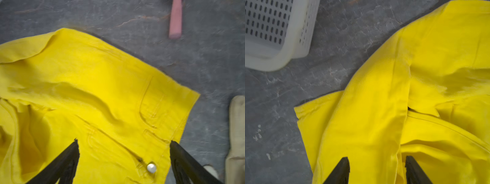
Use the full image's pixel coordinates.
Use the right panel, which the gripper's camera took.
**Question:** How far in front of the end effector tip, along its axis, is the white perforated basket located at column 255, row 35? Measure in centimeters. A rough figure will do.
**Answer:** Approximately 20 centimetres.

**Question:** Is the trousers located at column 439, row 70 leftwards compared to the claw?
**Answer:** No.

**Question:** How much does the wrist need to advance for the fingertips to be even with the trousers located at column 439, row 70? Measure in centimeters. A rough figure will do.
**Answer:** Approximately 19 centimetres.

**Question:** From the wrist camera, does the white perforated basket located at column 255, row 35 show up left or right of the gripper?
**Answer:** Left.

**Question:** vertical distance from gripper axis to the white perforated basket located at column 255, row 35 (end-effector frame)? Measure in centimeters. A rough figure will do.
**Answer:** 9 centimetres up.

